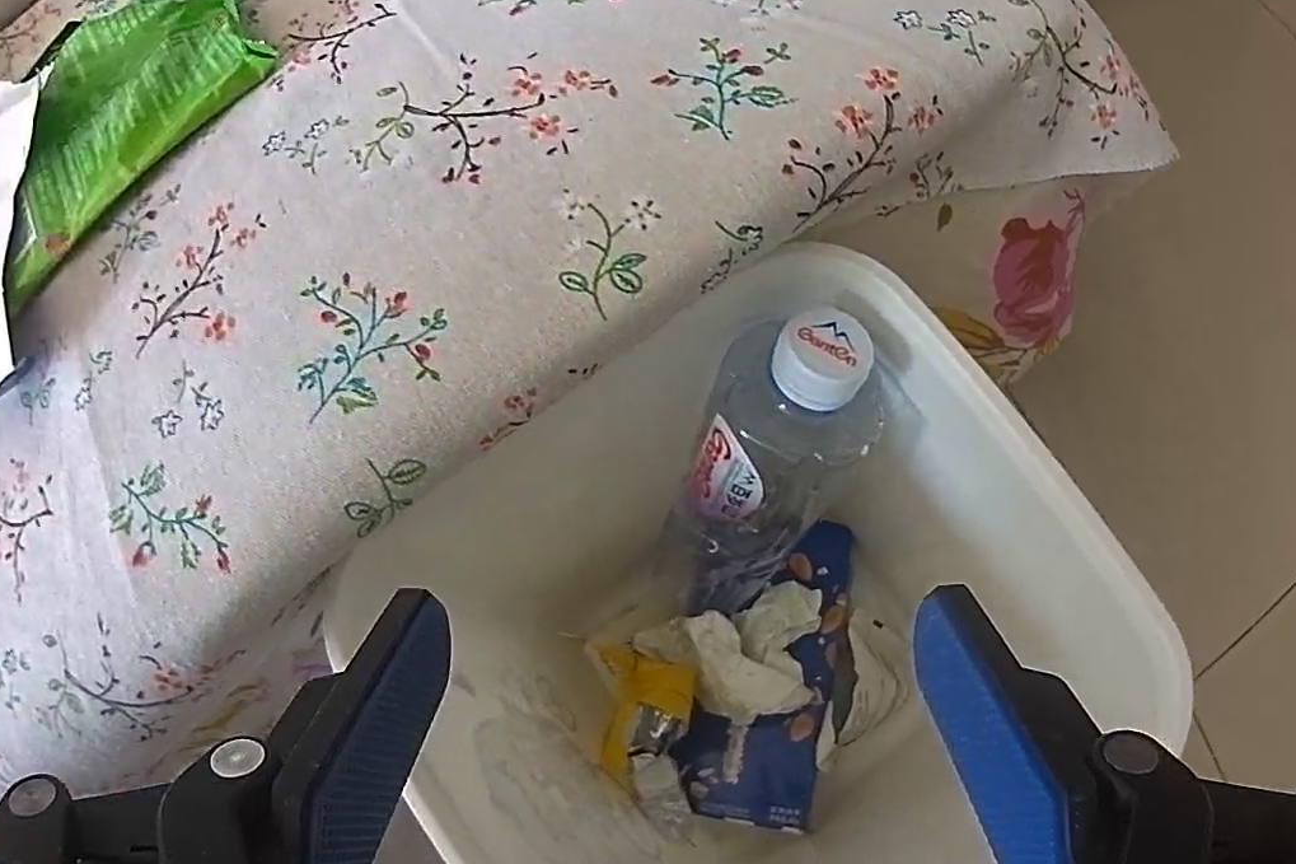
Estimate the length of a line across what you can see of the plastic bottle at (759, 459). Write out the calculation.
Physical size ≈ 4.9 cm
Opposite edges: (700, 438), (829, 484)
Size in pixels = √((829 − 700)² + (484 − 438)²) = 137 px
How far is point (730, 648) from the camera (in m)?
0.382
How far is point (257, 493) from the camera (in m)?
0.188
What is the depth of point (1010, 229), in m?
0.293
